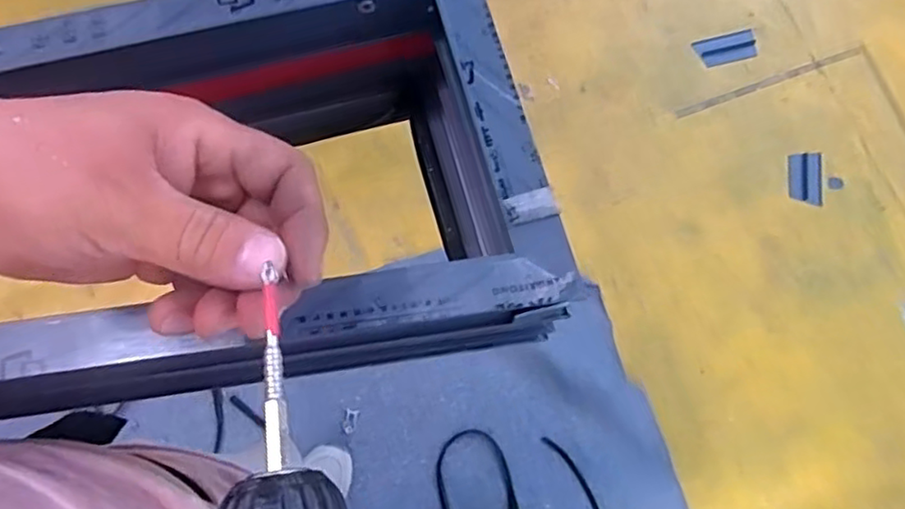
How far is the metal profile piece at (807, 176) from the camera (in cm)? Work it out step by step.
Opposite edges: (804, 152), (805, 203)
Physical size ~ 11.4 cm
Size in the image = sqrt((805 - 804)**2 + (203 - 152)**2) = 51 px
Focal length ~ 660 px
Distance = focal length * physical size / size in the image = 660 * 11.4 / 51 = 147.5 cm
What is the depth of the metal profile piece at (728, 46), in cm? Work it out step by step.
Opposite edges: (696, 54), (755, 40)
Physical size ~ 14.6 cm
Size in the image = sqrt((755 - 696)**2 + (54 - 40)**2) = 61 px
Distance = focal length * physical size / size in the image = 660 * 14.6 / 61 = 158.0 cm
